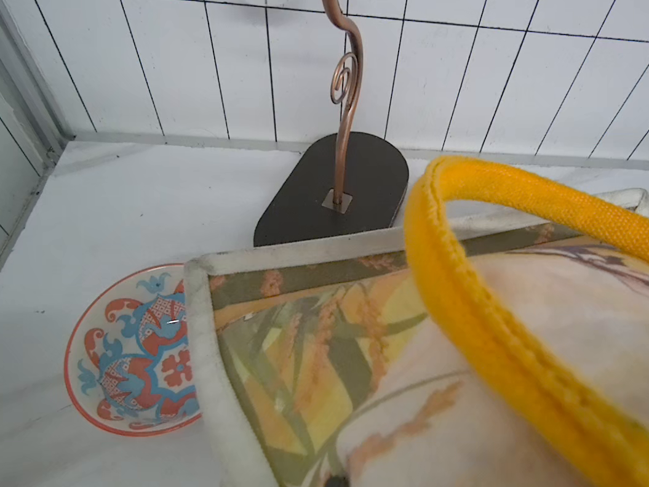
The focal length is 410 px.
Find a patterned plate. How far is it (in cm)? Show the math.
Position in the image: (126, 361)
Edges: (118, 281), (137, 435)
Apparent size = sqrt((137 - 118)**2 + (435 - 281)**2) = 155 px
Physical size ~ 10.5 cm
Distance = focal length * physical size / apparent size = 410 * 10.5 / 155 = 27.8 cm
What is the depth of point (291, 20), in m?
0.401
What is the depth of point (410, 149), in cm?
51.1
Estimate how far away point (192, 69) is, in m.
0.430
